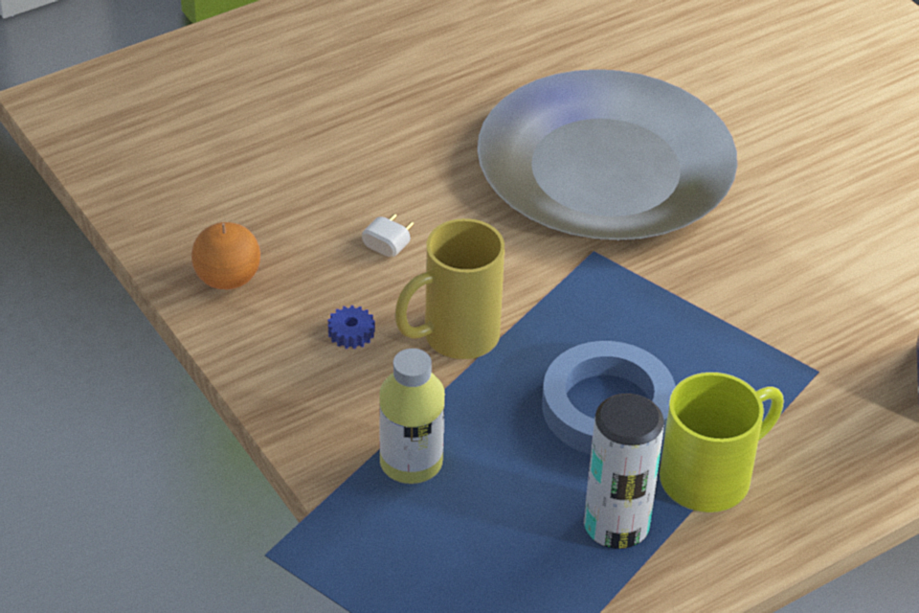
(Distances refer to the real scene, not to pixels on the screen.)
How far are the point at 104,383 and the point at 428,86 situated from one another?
87.1 cm

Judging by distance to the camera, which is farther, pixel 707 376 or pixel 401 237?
pixel 401 237

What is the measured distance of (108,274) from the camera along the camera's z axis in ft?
9.585

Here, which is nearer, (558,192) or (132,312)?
(558,192)

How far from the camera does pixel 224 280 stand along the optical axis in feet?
6.080

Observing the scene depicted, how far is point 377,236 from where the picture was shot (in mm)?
1908

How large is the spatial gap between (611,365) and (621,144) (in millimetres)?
308

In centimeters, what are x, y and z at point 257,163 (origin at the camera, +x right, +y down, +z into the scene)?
(-19.4, -13.7, 200.7)

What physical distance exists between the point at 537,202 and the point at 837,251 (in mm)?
281

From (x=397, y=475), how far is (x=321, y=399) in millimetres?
113

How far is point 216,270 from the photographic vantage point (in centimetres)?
184.7

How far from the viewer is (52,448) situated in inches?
106.00

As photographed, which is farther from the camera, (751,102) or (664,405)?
(751,102)

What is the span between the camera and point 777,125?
81.31 inches

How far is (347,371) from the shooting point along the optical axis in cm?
181.7

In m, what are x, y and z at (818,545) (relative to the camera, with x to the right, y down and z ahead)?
(0.290, 0.193, 1.693)

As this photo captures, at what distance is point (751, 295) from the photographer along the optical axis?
1895 millimetres
